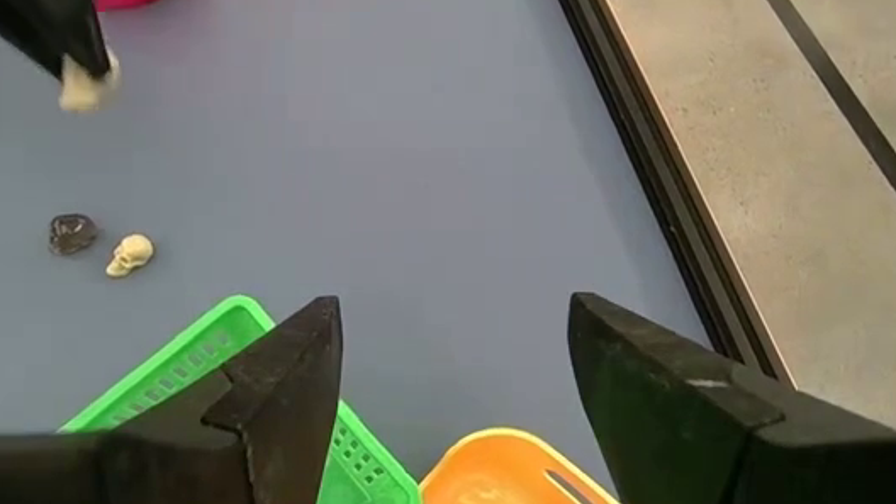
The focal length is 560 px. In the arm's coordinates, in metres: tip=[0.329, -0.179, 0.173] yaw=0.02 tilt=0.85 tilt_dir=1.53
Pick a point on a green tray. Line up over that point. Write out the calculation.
Green tray: pixel (367, 499)
Where the gripper would land: (397, 444)
Gap right in the image ~ -0.012 m
Gap up in the image ~ -0.024 m
Image right, in the arm's axes = (cos(yaw), sin(yaw)) = (cos(0.02), sin(0.02)) = (1.000, 0.020)
Image up, in the arm's axes = (-sin(yaw), cos(yaw)) = (-0.020, 1.000)
Move = gap right * image right + gap up * image up = -0.012 * (1.000, 0.020) + (-0.024) * (-0.020, 1.000) = (-0.012, -0.024) m
New position = tip + move = (0.329, -0.179) + (-0.012, -0.024) = (0.317, -0.203) m
Distance to move = sqrt((-0.012)**2 + (-0.024)**2) = 0.027 m
Lined up already (within 0.02 m)? 0.027 >= 0.02, so no
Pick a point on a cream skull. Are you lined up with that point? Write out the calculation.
Cream skull: pixel (134, 252)
Where the gripper would land: (397, 444)
Gap right in the image ~ -0.134 m
Gap up in the image ~ 0.088 m
Image right, in the arm's axes = (cos(yaw), sin(yaw)) = (cos(0.02), sin(0.02)) = (1.000, 0.020)
Image up, in the arm's axes = (-sin(yaw), cos(yaw)) = (-0.020, 1.000)
Move = gap right * image right + gap up * image up = -0.134 * (1.000, 0.020) + 0.088 * (-0.020, 1.000) = (-0.136, 0.085) m
New position = tip + move = (0.329, -0.179) + (-0.136, 0.085) = (0.193, -0.094) m
Distance to move = sqrt((-0.136)**2 + 0.085**2) = 0.160 m
Lined up (within 0.02 m)? 0.160 >= 0.02, so no
